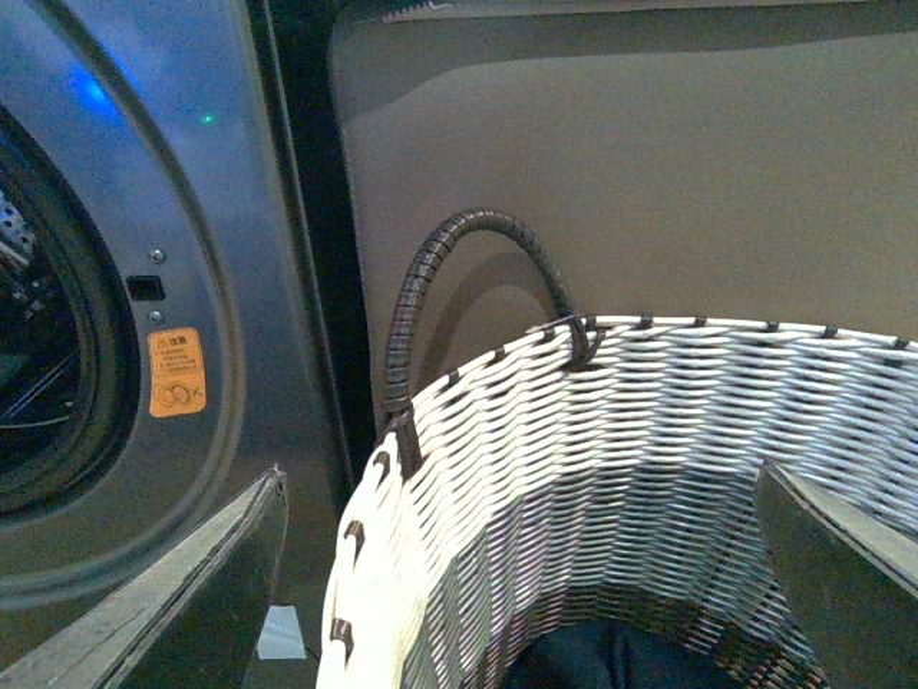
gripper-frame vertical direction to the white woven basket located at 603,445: down
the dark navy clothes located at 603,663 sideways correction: right 10.9 cm
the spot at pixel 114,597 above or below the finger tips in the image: below
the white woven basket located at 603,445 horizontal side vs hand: right
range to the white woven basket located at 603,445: 39.1 cm
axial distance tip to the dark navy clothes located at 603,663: 20.1 cm
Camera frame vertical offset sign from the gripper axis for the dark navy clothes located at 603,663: down
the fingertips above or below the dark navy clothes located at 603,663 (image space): above
